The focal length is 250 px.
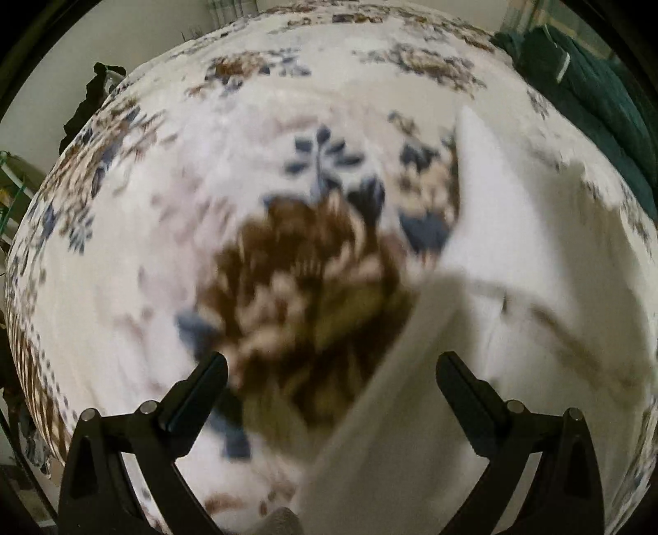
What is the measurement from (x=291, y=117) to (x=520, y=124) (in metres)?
0.299

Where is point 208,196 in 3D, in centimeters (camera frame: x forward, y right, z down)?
(16.2, -8.9, -6.0)

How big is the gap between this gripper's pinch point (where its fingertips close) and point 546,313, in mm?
156

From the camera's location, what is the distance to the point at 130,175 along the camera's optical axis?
17.7 centimetres

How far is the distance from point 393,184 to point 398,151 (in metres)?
0.036

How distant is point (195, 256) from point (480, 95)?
0.395 metres

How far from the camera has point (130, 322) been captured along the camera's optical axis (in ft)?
0.427

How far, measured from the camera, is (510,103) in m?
0.241

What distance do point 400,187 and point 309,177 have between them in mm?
68

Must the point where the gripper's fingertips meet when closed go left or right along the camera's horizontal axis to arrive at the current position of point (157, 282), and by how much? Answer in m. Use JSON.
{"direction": "left", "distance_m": 0.117}

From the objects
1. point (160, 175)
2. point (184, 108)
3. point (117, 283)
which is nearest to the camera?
point (117, 283)

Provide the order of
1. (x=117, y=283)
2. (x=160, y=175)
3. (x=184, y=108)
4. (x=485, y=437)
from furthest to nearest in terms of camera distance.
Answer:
(x=184, y=108) → (x=160, y=175) → (x=117, y=283) → (x=485, y=437)

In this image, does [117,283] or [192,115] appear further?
[192,115]

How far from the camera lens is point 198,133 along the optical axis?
0.619ft

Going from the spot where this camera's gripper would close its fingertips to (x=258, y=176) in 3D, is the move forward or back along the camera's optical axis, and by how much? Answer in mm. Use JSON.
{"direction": "forward", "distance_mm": 41}

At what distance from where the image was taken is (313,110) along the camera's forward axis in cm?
19.4

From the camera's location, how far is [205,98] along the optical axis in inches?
8.48

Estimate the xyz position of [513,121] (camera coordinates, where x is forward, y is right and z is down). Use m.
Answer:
(0.219, 0.242, -0.208)

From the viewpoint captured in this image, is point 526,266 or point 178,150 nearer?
point 526,266

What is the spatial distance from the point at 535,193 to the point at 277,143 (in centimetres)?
23.7

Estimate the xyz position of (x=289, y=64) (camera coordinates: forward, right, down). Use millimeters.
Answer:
(240, -55, -282)

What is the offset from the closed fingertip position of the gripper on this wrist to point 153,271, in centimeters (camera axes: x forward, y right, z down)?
(1.3, -12.3, -3.9)

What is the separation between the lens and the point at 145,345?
12.7cm

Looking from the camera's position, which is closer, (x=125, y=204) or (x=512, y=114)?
(x=125, y=204)

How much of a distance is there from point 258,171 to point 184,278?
94mm

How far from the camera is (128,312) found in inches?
5.22

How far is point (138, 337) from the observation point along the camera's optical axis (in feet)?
0.416
